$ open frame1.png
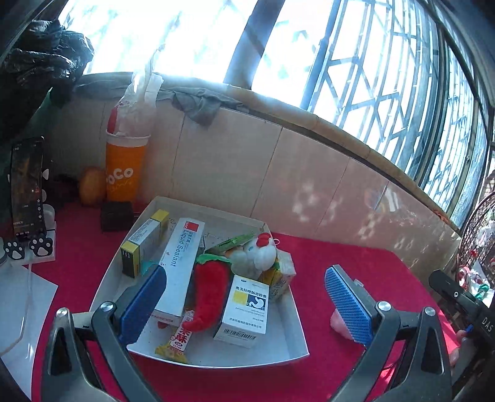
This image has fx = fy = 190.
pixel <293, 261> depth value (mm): 405
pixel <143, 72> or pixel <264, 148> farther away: pixel <264, 148>
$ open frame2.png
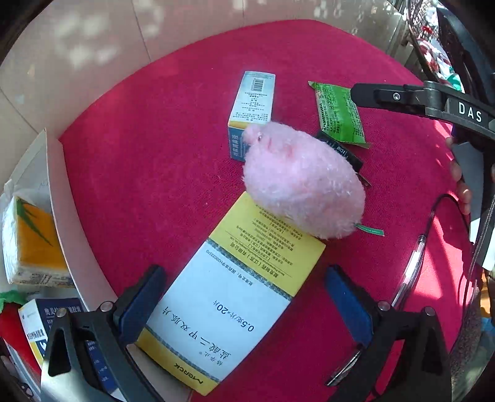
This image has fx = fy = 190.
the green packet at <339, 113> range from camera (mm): 145
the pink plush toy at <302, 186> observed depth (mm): 68
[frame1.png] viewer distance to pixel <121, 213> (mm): 293
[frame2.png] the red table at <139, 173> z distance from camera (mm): 138
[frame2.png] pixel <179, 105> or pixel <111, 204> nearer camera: pixel <111, 204>
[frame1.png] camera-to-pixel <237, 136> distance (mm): 371
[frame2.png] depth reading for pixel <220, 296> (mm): 86
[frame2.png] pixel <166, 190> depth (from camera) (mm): 133
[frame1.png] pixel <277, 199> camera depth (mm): 451
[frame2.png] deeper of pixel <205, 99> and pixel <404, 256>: pixel <205, 99>
